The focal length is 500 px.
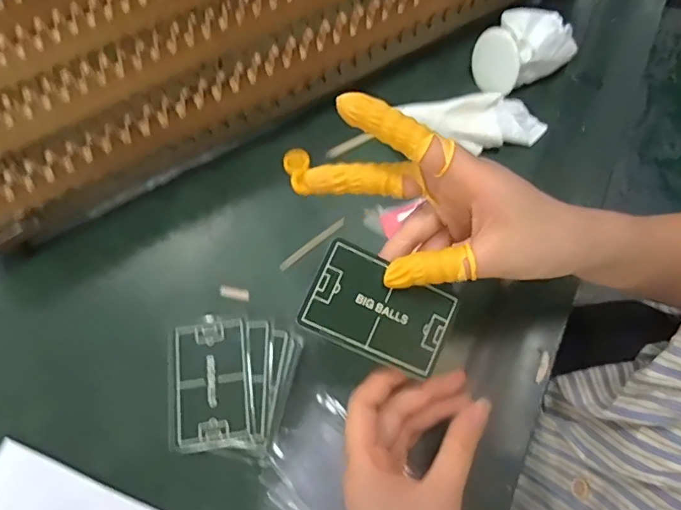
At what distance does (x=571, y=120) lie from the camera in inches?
16.69

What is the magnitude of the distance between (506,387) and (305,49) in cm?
29.2

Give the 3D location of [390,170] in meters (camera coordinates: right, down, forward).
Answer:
(0.029, -0.047, 0.274)

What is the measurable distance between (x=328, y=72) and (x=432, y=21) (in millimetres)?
102

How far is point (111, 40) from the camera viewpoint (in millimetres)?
413

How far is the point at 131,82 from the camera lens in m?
0.389

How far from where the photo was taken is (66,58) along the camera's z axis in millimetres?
407

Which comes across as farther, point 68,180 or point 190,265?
point 190,265

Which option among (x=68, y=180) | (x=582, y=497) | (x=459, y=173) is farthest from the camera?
(x=68, y=180)

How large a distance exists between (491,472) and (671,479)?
0.118m

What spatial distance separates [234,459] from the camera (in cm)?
34.4

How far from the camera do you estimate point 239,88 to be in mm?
371

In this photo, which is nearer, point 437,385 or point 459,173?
point 459,173

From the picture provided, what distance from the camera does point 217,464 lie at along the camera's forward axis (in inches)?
13.63

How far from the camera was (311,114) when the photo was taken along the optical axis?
42.6 centimetres

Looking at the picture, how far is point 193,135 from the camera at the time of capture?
1.262 feet

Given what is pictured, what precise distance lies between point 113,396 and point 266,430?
0.393 feet

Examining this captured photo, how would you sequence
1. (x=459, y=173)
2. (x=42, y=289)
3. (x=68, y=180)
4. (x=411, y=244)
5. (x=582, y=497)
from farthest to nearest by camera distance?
(x=42, y=289)
(x=68, y=180)
(x=582, y=497)
(x=411, y=244)
(x=459, y=173)

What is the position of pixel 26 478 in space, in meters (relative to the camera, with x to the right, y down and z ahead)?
(-0.210, 0.151, 0.351)

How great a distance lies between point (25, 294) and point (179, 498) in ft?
0.656

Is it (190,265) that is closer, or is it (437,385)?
(437,385)

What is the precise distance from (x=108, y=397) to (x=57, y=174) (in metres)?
0.162

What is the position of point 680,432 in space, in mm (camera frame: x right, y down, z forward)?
(178, 93, 245)
